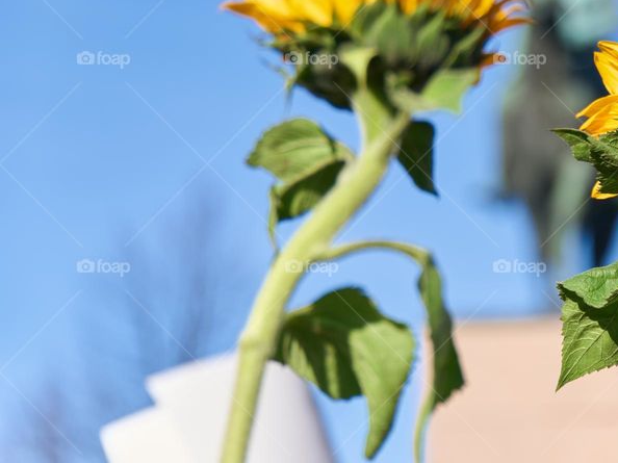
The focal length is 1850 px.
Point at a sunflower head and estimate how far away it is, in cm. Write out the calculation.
Position in the image: (379, 10)
Edges: (223, 6), (522, 15)
Span in pixels = sqrt((522 - 223)^2 + (15 - 6)^2) = 299 px
True span: about 15.3 cm
Distance = focal length * true span / span in pixels = 1850 * 15.3 / 299 = 94.7 cm
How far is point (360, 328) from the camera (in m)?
0.90
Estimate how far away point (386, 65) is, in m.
0.95
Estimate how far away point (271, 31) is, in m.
0.96
